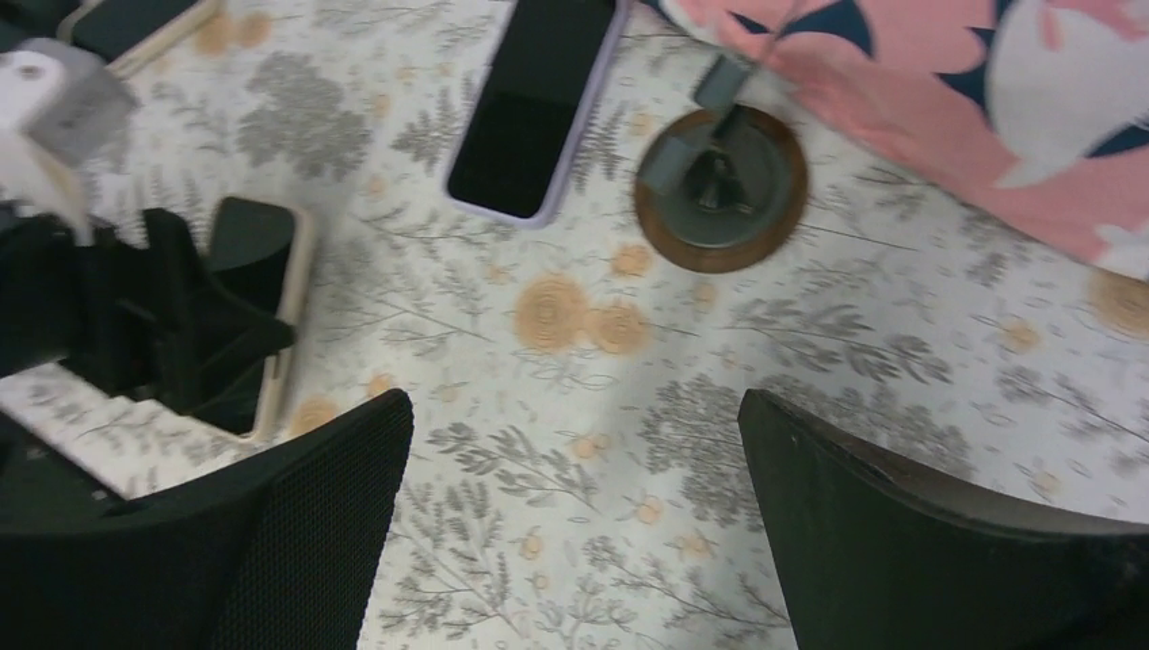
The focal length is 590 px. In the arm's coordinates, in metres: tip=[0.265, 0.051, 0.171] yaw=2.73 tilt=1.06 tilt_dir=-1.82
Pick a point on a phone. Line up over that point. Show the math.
Phone: pixel (512, 159)
Where the gripper would land: (673, 415)
Offset right in the image ≈ -0.088 m
Offset up in the image ≈ 0.151 m
Image right, in the arm's axes = (cos(yaw), sin(yaw)) = (cos(2.73), sin(2.73)) = (-0.916, 0.400)
Image up, in the arm's axes = (-sin(yaw), cos(yaw)) = (-0.400, -0.916)
Move = offset right · image right + offset up · image up = -0.088 · (-0.916, 0.400) + 0.151 · (-0.400, -0.916) = (0.020, -0.174) m
Goal = tip + move = (0.265, 0.051) + (0.020, -0.174) = (0.285, -0.123) m
Length of the move = √(0.020² + (-0.174)²) = 0.175 m
Lined up to begin with (within 0.02 m)? 0.175 ≥ 0.02, so no
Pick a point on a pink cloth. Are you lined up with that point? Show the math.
Pink cloth: pixel (1023, 134)
Where the gripper would land: (673, 415)
Offset right in the image ≈ 0.155 m
Offset up in the image ≈ 0.112 m
Image right, in the arm's axes = (cos(yaw), sin(yaw)) = (cos(2.73), sin(2.73)) = (-0.916, 0.400)
Image up, in the arm's axes = (-sin(yaw), cos(yaw)) = (-0.400, -0.916)
Move = offset right · image right + offset up · image up = 0.155 · (-0.916, 0.400) + 0.112 · (-0.400, -0.916) = (-0.187, -0.041) m
Goal = tip + move = (0.265, 0.051) + (-0.187, -0.041) = (0.078, 0.010) m
Length of the move = √((-0.187)² + (-0.041)²) = 0.191 m
Lined up (within 0.02 m)? 0.191 ≥ 0.02, so no
